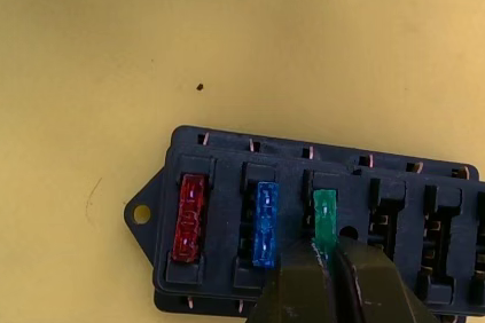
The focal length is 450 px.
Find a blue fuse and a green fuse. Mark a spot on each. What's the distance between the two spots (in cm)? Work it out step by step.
Blue fuse: pixel (266, 197), depth ≈ 10.6 cm
Green fuse: pixel (325, 198), depth ≈ 10.5 cm
Offset across the image ≈ 1.4 cm
Depth offset = 10.6 - 10.5 = 0.1 cm
Straight-line distance = sqrt(offset across the image^2 + depth offset^2) = sqrt(1.4^2 + 0.1^2) = 1.4 cm
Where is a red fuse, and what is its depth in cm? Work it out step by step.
Location: (192, 192)
Edge pixels: (184, 262), (193, 175)
Size in pixels = sqrt((193 - 184)^2 + (262 - 175)^2) = 87 px
Physical size ≈ 2.0 cm
Depth = focal length * physical size / size in pixels = 450 * 2.0 / 87 = 10.3 cm
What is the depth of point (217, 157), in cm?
10.8
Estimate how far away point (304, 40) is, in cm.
13.6
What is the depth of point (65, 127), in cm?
12.4
